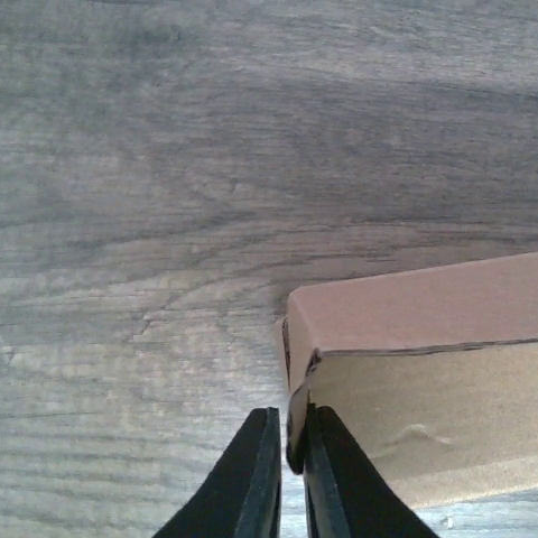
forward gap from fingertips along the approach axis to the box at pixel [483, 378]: 18 millimetres
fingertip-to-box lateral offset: right by 49 millimetres
